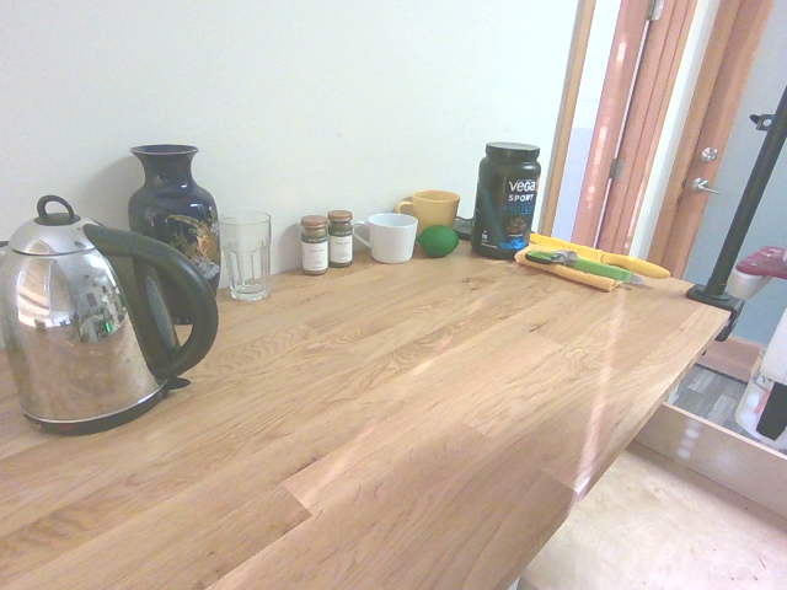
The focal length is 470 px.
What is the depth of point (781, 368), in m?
0.38
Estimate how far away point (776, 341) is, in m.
0.38
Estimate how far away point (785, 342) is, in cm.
37.4
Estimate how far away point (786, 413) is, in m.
0.46
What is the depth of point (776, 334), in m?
0.38
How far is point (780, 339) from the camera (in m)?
0.38
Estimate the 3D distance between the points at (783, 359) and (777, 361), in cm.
0.5
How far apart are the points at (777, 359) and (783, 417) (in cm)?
12.5
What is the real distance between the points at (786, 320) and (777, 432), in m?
0.17
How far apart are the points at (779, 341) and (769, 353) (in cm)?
1.2
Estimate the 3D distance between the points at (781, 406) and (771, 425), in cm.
2.7
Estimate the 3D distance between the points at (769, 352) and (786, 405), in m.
0.12
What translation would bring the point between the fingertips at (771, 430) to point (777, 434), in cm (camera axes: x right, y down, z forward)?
-0.3, 0.0, -1.1
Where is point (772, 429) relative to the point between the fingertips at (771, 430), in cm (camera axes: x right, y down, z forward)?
-0.6, -0.4, -1.0
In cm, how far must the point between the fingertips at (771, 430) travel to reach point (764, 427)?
1.2
